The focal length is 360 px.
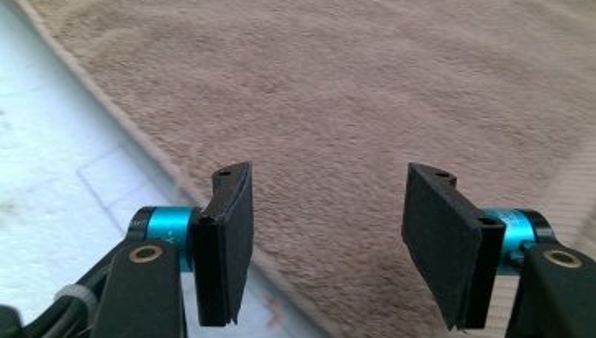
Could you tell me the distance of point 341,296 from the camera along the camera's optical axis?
0.398 feet

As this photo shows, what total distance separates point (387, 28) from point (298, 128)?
0.317ft

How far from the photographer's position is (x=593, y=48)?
8.67 inches

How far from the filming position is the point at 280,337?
11.2 centimetres

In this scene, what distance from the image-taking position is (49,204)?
13.3 cm

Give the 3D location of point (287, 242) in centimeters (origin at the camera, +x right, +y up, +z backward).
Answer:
(-0.4, -2.7, -13.1)

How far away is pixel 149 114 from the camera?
160 mm

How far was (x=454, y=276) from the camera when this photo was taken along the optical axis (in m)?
0.075

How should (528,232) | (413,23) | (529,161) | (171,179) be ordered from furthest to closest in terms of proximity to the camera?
(413,23)
(529,161)
(171,179)
(528,232)

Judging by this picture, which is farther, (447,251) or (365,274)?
(365,274)

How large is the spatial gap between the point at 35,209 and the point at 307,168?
0.105 meters

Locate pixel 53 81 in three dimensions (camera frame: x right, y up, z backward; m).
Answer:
(-0.119, 0.043, -0.172)

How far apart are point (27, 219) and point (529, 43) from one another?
27.4 cm

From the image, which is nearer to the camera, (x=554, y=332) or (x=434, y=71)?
(x=554, y=332)

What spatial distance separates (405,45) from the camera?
0.205 meters

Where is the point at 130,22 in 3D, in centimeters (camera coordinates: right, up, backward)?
(-8.9, 7.8, -18.8)

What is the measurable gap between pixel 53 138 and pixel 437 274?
159 millimetres

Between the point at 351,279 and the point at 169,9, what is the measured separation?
172 mm

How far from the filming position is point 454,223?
7.6 cm

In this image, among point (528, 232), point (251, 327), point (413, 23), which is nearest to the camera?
point (528, 232)

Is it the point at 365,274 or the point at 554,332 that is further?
the point at 365,274

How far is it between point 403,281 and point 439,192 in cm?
4.7

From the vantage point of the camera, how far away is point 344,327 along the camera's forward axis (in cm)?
11.5
